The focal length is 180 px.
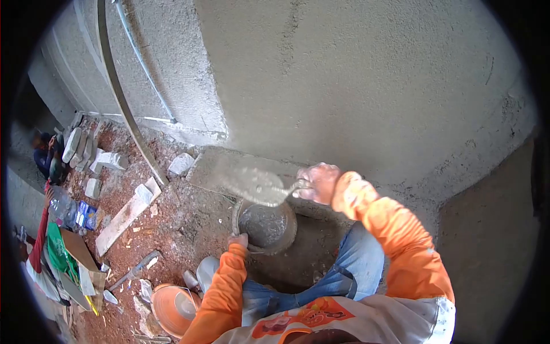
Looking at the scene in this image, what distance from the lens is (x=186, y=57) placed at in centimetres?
48.0

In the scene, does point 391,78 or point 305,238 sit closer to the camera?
point 391,78

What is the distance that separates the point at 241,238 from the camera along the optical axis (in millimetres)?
520

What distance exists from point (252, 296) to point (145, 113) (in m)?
1.249

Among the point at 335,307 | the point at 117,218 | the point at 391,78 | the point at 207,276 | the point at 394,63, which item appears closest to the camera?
the point at 335,307

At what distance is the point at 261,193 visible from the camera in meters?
0.358

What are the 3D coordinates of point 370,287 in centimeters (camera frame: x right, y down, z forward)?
(26.8, 32.2, 38.2)

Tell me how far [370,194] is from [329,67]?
34.8 centimetres

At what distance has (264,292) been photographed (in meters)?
0.455

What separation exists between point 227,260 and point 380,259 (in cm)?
44.4

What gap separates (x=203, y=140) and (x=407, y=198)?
1.261 meters

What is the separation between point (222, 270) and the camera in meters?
0.420

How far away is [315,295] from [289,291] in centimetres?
29.8

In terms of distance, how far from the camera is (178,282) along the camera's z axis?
25.22 inches

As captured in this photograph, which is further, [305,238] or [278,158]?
[278,158]

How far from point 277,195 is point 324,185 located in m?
0.104

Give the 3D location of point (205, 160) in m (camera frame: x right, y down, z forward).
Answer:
(-0.424, -0.098, 0.972)

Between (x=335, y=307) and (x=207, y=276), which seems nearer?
(x=335, y=307)

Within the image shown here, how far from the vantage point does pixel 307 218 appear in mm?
823

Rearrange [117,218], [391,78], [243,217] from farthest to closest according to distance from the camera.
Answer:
[117,218] → [243,217] → [391,78]

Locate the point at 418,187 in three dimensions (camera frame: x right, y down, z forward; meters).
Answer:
(0.750, 0.057, 0.713)

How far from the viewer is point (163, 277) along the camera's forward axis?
650mm

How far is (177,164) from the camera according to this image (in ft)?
3.267
